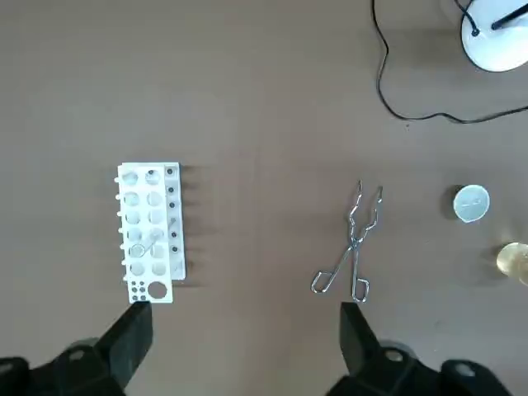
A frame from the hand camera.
<question>L/R offset to the white test-tube rack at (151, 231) from the tips? Round it. Use a full sentence.</question>
<answer>The left/right displacement of the white test-tube rack relative to the tool tip is 0.17m left.</answer>
<question>how far in front of the tool tip is the white test-tube rack, along the approach
Round it. Use a full sentence.</question>
<answer>Along the tool axis, the white test-tube rack sits beyond the tool tip by 0.33m.</answer>
